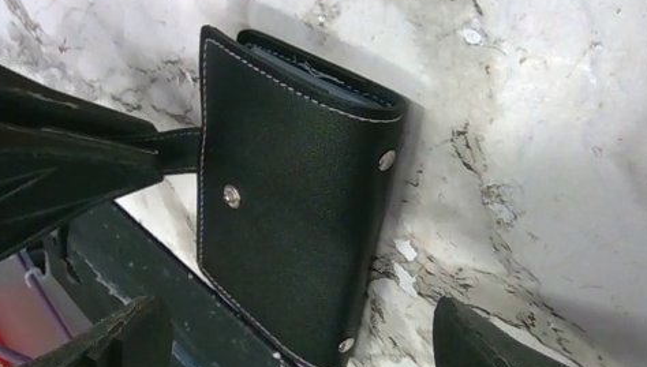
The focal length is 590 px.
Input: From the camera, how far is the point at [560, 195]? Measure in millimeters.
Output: The distance from the camera to the point at [560, 195] is 141 mm.
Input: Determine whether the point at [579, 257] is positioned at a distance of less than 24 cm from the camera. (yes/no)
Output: yes
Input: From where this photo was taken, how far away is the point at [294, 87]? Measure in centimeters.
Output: From the viewpoint of this photo, the point at [294, 87] is 17.0 cm away.
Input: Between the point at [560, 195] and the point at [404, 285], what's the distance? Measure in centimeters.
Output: A straight line from the point at [560, 195] to the point at [404, 285] would be 6.3 cm long.
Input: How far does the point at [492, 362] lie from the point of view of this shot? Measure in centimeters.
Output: The distance from the camera to the point at [492, 362] is 9.6 cm.
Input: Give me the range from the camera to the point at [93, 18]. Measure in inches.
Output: The camera is separated from the point at [93, 18] by 11.6 in.
